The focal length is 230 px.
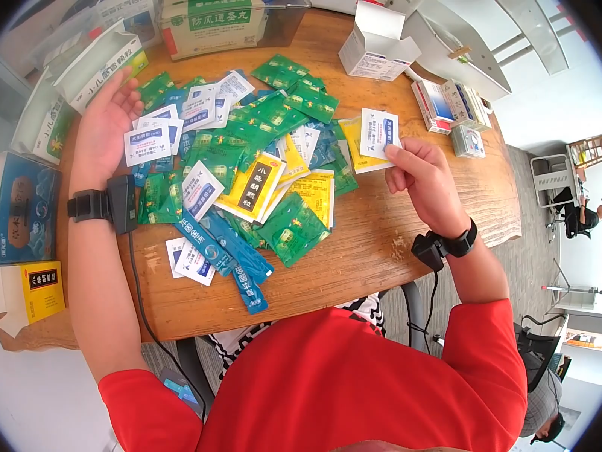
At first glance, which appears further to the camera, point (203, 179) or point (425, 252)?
point (425, 252)

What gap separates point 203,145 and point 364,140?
195 mm

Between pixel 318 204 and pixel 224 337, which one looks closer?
pixel 318 204

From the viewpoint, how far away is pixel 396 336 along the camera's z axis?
3.992ft

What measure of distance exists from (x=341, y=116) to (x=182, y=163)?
0.251 meters

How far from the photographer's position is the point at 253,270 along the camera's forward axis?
0.891 feet

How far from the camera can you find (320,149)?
0.293 metres

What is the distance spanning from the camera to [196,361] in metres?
0.384

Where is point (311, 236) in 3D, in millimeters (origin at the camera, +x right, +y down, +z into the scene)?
(13, 12, 280)

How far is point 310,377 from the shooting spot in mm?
264

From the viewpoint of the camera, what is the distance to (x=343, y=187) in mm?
300

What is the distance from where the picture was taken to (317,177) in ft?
0.959

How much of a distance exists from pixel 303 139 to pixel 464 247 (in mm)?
265

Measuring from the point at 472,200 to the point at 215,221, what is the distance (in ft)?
1.747

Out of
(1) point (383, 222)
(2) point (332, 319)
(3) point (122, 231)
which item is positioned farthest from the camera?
(2) point (332, 319)

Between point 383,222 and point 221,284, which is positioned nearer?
point 221,284

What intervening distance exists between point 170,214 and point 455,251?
15.05 inches

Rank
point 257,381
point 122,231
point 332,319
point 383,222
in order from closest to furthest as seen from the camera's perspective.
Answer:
point 122,231 → point 257,381 → point 383,222 → point 332,319

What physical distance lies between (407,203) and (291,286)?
0.232 metres

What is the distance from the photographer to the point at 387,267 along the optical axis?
342 mm

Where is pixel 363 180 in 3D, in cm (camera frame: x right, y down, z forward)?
(9.5, -6.9, 33.7)

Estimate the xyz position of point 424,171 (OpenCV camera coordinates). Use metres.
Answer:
(0.140, -0.062, 0.229)

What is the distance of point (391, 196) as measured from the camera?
35.3cm
